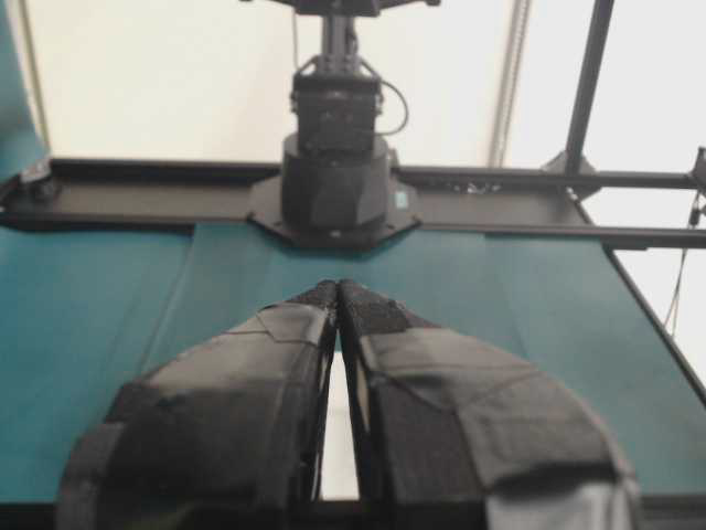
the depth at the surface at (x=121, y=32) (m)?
about 1.255m

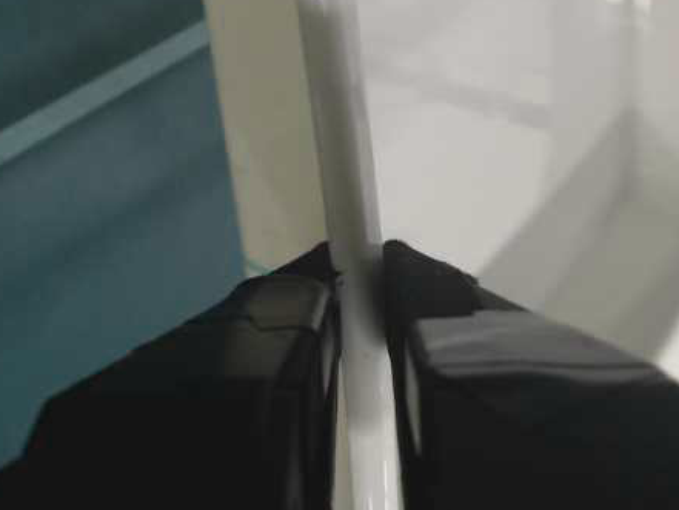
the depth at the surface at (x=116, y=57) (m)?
about 0.458m

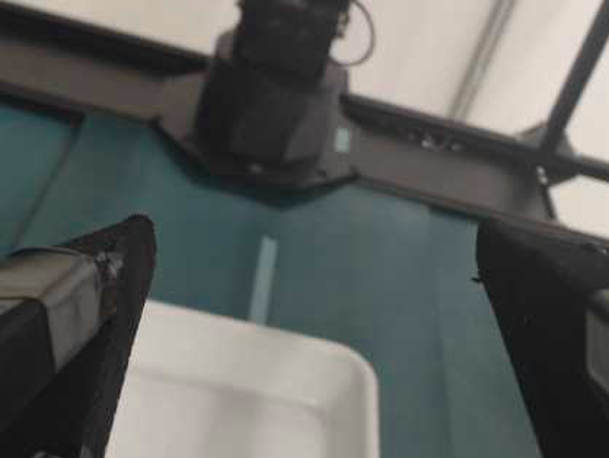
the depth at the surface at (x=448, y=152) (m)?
about 0.937m

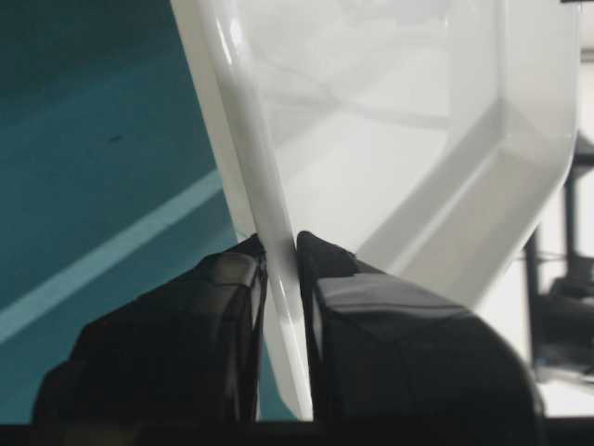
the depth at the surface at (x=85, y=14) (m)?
about 0.258m

